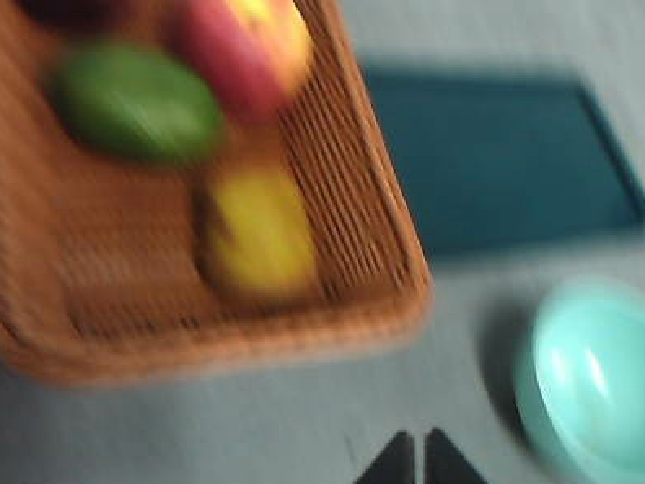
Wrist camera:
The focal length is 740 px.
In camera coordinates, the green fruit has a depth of 35.9cm.
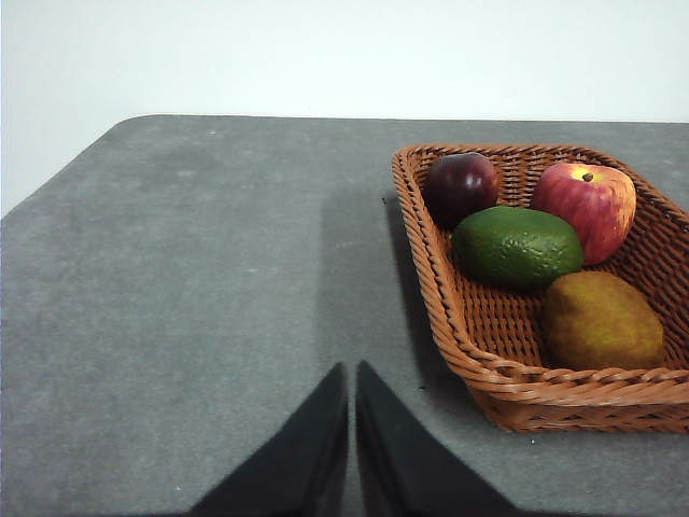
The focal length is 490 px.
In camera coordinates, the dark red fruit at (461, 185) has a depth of 38.5cm.
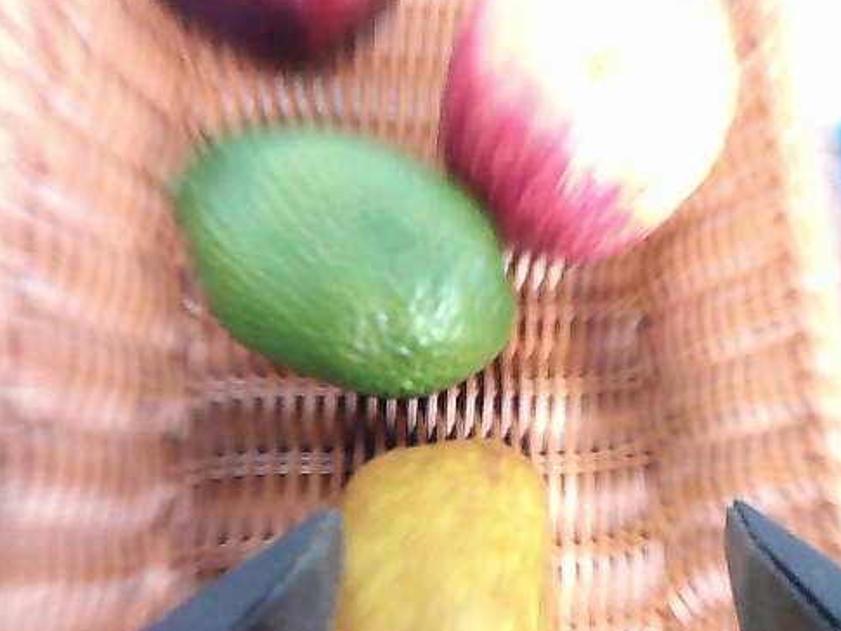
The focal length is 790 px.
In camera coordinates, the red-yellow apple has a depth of 17.8cm.
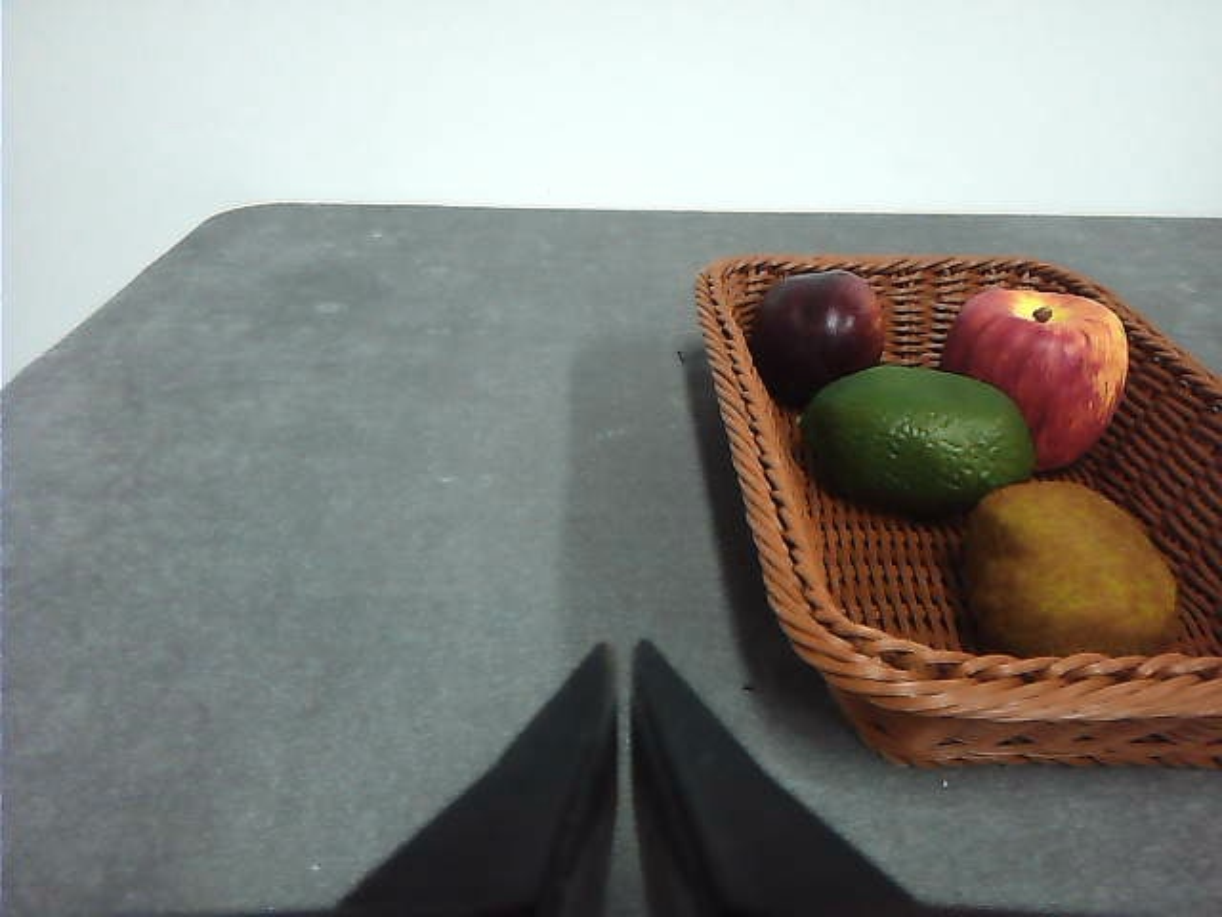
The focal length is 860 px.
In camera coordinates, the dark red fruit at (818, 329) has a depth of 38.5cm.
